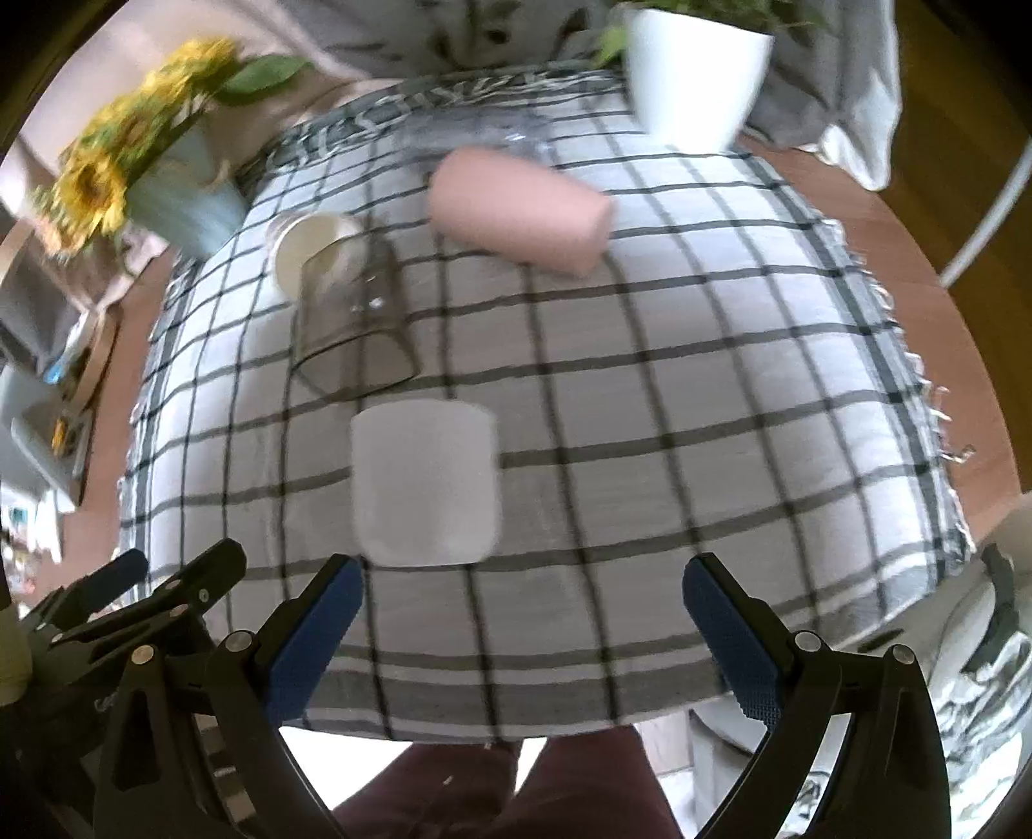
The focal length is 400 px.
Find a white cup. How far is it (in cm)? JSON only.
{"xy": [424, 458], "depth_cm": 15.2}
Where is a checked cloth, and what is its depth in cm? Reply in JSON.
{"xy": [725, 392], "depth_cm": 21.0}
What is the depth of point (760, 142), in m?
0.302
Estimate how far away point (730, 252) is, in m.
0.243
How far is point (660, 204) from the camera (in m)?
0.265
